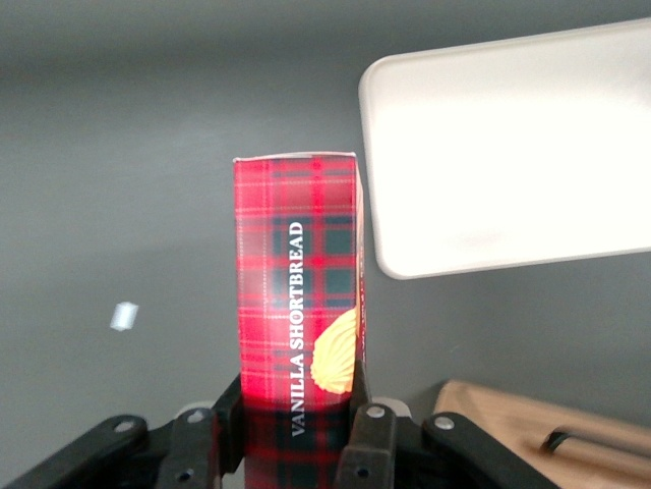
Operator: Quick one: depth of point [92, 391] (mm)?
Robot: 552
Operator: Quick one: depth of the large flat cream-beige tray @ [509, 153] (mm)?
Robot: 478
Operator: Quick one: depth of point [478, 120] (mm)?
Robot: 472
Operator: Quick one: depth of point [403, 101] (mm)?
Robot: 470
